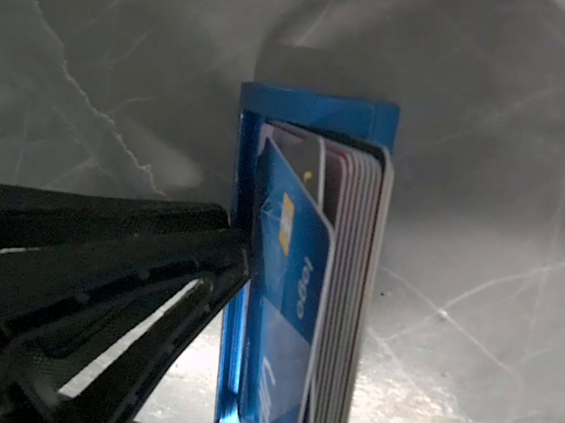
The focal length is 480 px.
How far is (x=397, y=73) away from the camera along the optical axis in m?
0.136

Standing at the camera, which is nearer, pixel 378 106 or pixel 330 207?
pixel 330 207

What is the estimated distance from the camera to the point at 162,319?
12.9cm

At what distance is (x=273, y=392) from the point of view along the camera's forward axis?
108 millimetres

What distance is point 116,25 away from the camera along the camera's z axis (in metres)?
0.158

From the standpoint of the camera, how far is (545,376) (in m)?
0.138

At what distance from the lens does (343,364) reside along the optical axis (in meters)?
0.088

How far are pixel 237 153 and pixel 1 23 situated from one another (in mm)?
94

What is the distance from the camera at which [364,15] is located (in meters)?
0.136

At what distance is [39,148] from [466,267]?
0.150 m

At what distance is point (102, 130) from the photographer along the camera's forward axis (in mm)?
167

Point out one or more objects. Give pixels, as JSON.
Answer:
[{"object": "small blue stand", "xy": [316, 105]}]

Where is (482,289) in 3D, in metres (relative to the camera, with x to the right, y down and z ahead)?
(0.061, 0.023, 0.139)

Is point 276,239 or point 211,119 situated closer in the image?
point 276,239

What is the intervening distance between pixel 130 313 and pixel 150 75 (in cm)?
7.2

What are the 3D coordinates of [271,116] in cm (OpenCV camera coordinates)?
(-0.2, -2.3, 13.3)

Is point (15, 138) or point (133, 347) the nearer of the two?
point (133, 347)

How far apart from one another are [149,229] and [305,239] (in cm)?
5.4
